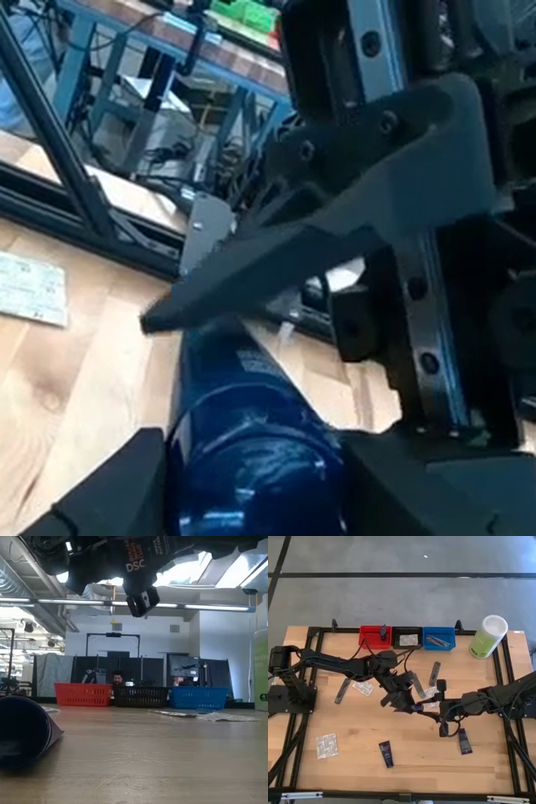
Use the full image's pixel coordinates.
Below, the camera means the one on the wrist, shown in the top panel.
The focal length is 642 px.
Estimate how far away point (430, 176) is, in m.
0.133
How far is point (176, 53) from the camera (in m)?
1.641
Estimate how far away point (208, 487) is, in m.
0.090
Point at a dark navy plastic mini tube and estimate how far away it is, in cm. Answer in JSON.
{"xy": [253, 473], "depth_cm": 9.0}
